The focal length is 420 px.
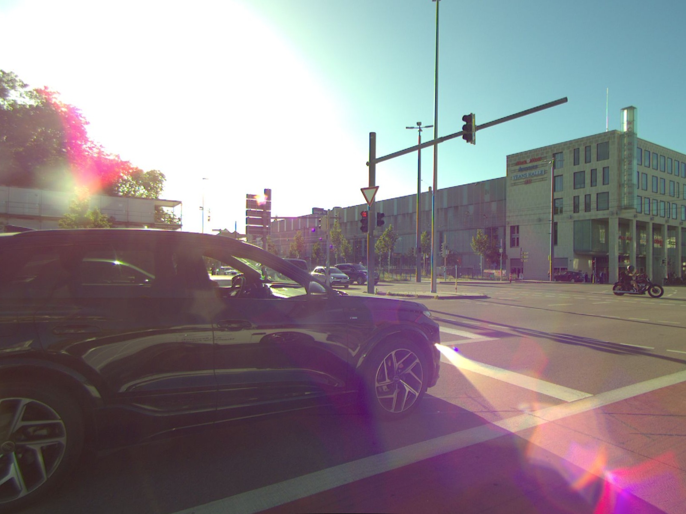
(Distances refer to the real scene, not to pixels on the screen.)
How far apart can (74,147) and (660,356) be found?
56.3 meters

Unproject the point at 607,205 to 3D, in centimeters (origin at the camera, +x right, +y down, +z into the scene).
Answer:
(3790, -710, 5989)

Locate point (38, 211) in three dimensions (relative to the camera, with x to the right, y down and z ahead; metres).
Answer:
(-28.54, -4.07, 40.18)

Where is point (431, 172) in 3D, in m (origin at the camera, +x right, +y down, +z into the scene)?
(4.16, -3.82, 19.78)

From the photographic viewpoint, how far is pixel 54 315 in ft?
8.39

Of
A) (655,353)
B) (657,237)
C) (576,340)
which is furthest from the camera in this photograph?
(657,237)

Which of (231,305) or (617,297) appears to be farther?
(617,297)

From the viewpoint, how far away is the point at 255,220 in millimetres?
33131

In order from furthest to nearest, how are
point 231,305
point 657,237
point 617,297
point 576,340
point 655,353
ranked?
point 657,237
point 617,297
point 576,340
point 655,353
point 231,305

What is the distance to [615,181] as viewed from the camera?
60027 mm

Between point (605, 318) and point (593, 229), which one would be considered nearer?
point (605, 318)

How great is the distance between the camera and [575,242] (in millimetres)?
63580

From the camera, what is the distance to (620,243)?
220ft

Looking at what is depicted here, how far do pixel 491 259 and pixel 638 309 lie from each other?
2332 inches

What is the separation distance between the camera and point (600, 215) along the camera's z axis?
2432 inches

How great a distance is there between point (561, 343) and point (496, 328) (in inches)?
64.1

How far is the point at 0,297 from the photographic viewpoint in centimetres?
248

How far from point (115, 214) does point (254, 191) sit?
67.2ft

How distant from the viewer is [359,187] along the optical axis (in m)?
16.5

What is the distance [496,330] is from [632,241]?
66.9 meters

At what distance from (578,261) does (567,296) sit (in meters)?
54.2

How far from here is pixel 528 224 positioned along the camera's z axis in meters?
69.7
